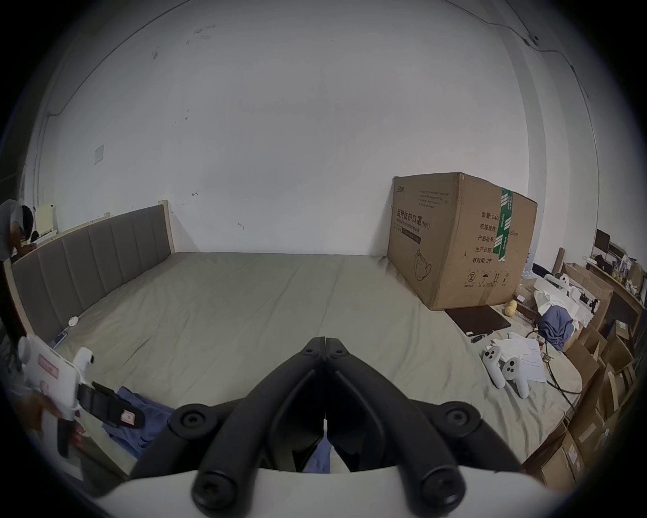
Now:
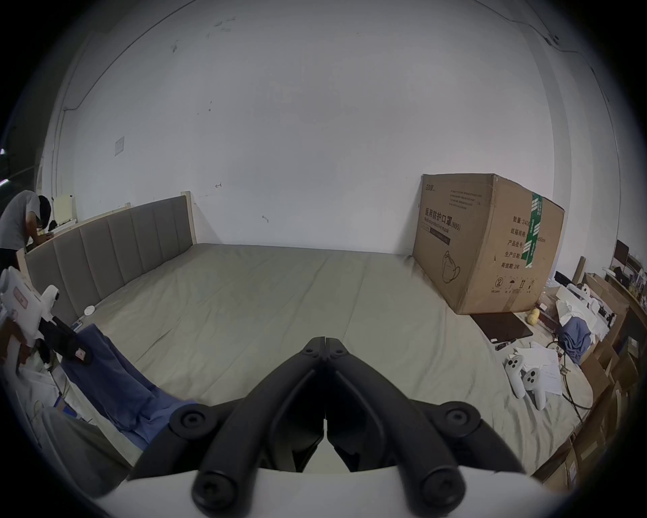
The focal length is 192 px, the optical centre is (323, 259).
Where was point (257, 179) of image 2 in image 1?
[232, 187]
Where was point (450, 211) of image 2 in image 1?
[420, 211]
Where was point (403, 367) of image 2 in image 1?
[376, 363]
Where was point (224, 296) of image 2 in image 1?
[201, 303]
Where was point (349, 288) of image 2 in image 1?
[322, 290]
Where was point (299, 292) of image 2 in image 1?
[273, 296]
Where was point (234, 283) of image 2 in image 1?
[210, 290]
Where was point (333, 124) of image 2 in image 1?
[305, 130]
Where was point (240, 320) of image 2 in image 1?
[216, 325]
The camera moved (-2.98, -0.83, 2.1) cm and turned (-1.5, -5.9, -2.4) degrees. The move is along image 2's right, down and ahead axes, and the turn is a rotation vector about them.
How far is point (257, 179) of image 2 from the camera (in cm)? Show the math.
Match in image 1: (232, 187)
Lens distortion: too large to triangulate
Depth ≈ 105.1 cm
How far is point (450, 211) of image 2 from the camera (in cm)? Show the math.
Match in image 1: (420, 211)
Lens distortion: too large to triangulate
Depth ≈ 67.8 cm
